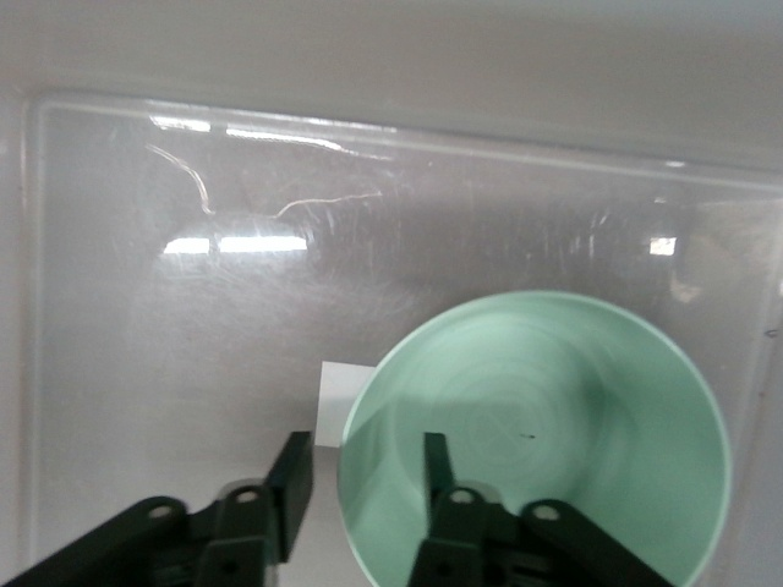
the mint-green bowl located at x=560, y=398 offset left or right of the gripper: Right 8 centimeters
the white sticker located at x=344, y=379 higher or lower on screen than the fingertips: Higher
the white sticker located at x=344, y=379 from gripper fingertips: 4 centimeters
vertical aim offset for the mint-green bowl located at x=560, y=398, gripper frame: Up 2 centimeters
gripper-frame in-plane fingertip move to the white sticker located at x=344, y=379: Left 1 centimeter, up 3 centimeters
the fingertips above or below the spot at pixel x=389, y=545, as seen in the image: Above
